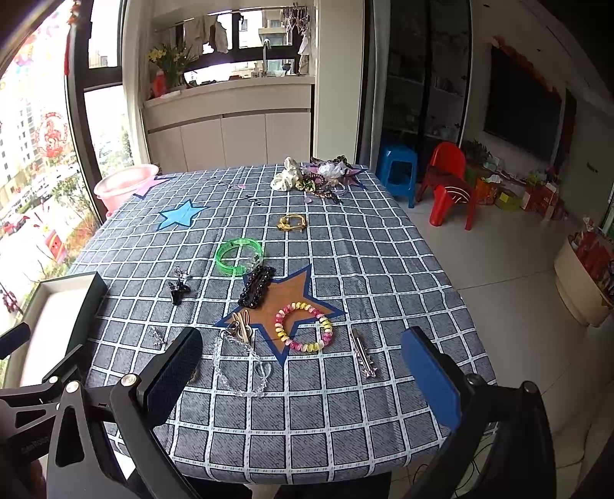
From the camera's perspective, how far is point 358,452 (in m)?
0.168

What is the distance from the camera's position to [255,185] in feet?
1.926

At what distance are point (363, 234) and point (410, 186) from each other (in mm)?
1417

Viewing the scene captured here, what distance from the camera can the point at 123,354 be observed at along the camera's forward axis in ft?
0.760

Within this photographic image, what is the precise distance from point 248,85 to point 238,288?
4.511 ft

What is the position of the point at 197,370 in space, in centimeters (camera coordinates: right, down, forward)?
(-11.8, 12.4, 23.2)

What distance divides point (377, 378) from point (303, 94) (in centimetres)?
151.6

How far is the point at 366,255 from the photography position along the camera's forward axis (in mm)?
385

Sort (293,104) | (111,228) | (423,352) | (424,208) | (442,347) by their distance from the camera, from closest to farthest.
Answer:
(423,352) < (442,347) < (111,228) < (293,104) < (424,208)

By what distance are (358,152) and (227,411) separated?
1.541m

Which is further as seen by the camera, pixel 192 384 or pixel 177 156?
pixel 177 156

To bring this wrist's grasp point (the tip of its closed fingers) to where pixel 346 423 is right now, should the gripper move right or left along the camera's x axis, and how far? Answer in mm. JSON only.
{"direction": "right", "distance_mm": 46}

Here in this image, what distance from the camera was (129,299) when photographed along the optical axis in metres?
0.301

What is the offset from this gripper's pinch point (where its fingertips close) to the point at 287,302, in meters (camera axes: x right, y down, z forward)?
(-0.019, 0.017, 0.182)

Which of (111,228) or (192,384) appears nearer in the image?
(192,384)

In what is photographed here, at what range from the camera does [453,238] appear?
1.388m

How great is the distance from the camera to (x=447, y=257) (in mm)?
1251

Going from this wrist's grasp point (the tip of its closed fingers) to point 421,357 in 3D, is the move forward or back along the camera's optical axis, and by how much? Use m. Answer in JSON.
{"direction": "back", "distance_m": 0.046}

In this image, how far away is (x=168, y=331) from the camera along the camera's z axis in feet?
0.877

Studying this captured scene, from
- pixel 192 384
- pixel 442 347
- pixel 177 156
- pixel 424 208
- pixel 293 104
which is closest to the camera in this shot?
pixel 192 384

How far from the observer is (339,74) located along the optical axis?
101.8 cm

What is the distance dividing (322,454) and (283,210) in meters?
0.436

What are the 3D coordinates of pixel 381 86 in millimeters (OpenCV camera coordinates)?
(480, -1043, 1051)

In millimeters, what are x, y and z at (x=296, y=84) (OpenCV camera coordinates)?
(-26, -1086, 1142)

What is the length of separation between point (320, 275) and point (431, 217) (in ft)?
4.930

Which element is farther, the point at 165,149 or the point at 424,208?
the point at 424,208

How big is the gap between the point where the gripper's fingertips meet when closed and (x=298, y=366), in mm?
139
